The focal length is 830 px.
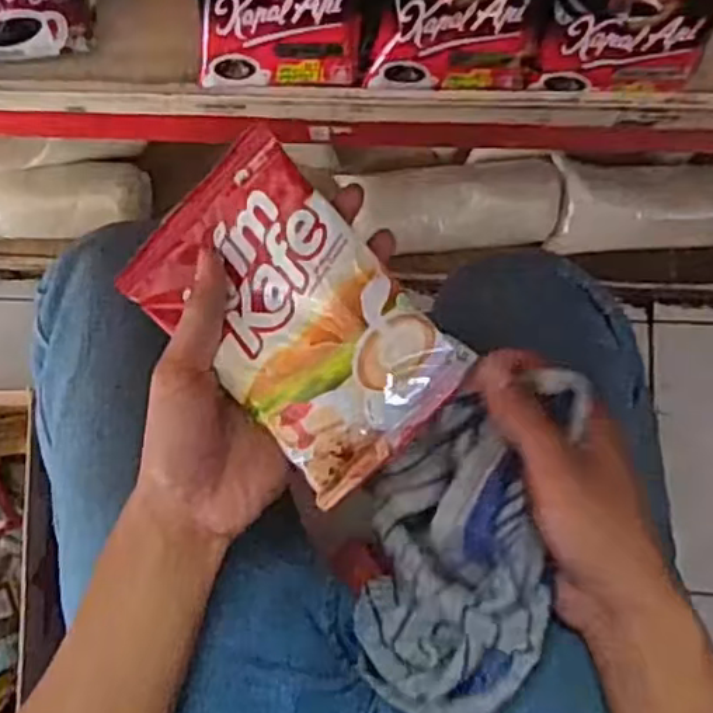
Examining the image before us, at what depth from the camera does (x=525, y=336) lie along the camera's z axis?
55.3 cm

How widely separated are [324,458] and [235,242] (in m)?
0.113

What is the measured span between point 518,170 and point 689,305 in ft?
0.879

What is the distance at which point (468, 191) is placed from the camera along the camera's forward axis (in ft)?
2.820

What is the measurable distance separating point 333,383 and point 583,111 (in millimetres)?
227

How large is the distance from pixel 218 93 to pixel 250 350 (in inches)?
6.51

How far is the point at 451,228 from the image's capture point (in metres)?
0.864

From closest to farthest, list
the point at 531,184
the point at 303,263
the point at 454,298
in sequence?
the point at 303,263 < the point at 454,298 < the point at 531,184

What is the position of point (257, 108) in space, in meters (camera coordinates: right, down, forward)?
(-0.060, -0.147, 0.491)

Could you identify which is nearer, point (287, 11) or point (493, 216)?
point (287, 11)

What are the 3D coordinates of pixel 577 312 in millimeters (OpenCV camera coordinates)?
(140, -29, 555)

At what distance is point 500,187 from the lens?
0.867 meters

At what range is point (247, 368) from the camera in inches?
15.57

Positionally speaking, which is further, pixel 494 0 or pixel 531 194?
pixel 531 194

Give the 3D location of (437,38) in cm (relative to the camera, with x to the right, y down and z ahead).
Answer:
(4.2, -17.1, 45.3)

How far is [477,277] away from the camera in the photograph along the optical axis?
0.556 m

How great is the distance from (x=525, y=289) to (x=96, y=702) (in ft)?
1.155

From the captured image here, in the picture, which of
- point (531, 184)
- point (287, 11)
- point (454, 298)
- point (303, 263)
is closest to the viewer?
point (303, 263)

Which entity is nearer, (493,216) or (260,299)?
(260,299)

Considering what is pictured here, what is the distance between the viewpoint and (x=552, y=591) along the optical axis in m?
0.422

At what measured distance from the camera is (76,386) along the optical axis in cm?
45.8

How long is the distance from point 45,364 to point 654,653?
0.356 meters

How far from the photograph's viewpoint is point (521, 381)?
41.0cm
